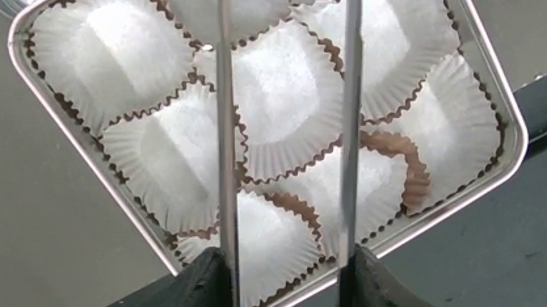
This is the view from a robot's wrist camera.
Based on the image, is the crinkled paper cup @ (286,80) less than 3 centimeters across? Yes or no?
No.
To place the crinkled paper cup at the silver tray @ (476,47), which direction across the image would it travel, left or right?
Right.
